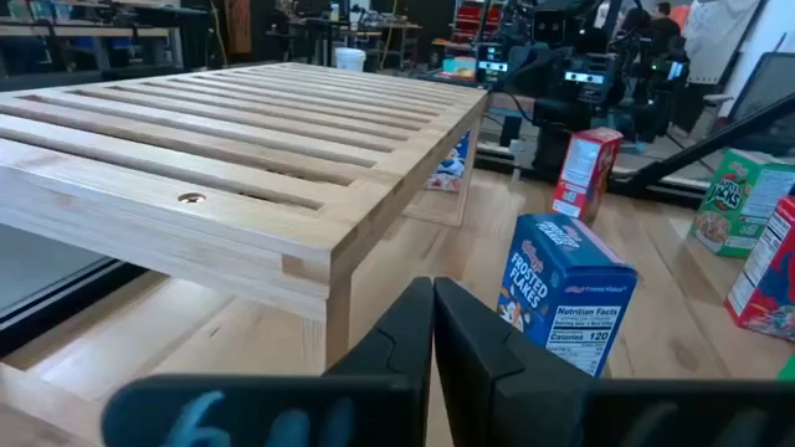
[request] How much reach is still needed along the approach axis to get level with the blue cereal box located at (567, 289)?
[reply] Around 9.2cm to go.
[request] How far do I shift left or right to line up with the blue cereal box?
[reply] Approximately 7.8cm right.
